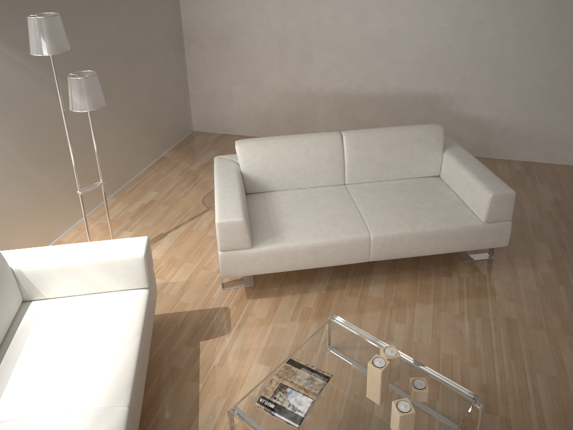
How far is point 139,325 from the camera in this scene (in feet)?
7.96

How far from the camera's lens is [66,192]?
3.73 m

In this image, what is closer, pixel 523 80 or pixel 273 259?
pixel 273 259

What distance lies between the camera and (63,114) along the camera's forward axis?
9.22ft

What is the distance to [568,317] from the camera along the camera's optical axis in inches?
116

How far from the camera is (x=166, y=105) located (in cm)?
489

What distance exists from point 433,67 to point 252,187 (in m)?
2.19

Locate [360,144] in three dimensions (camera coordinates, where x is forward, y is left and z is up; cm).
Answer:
(342, -51, 48)

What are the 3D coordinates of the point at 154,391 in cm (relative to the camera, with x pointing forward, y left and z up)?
(260, 64, -84)

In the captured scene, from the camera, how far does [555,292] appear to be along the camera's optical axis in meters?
3.12

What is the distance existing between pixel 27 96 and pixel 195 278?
63.3 inches

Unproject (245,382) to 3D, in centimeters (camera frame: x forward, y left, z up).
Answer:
(263, 20, -80)

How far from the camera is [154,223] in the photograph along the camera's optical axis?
3.89m

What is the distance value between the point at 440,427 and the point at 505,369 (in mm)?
739

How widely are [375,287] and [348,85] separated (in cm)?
228

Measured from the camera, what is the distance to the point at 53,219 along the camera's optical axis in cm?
365

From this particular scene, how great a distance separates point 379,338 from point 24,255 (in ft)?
6.15

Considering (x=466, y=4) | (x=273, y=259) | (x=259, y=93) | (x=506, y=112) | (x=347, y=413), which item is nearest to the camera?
(x=347, y=413)

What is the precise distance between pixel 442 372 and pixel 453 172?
4.33ft

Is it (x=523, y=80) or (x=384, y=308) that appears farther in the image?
(x=523, y=80)

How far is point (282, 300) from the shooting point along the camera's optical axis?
3.12 m

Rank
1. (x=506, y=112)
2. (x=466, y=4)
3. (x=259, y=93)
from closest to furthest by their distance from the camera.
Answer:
(x=466, y=4) → (x=506, y=112) → (x=259, y=93)

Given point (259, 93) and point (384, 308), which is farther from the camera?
point (259, 93)
